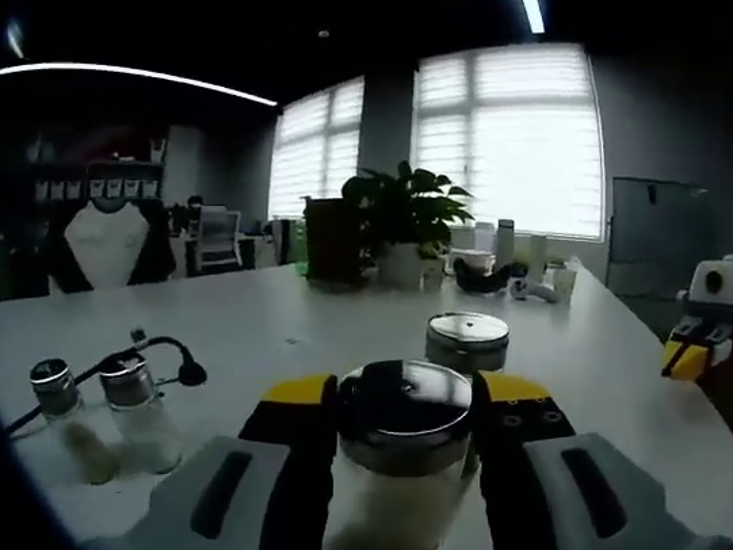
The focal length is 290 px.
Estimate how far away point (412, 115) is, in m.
2.614
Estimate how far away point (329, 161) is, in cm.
324.4
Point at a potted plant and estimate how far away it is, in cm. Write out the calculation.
Pixel: (408, 209)
Opposite edges: (353, 178), (438, 247)
Apparent size = sqrt((438 - 353)^2 + (247 - 178)^2) = 109 px
Real size ≈ 32.7 cm
Depth = focal length * real size / apparent size = 290 * 32.7 / 109 = 87.0 cm
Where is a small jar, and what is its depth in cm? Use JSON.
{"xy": [403, 409], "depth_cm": 9.2}
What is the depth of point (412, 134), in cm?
263.1
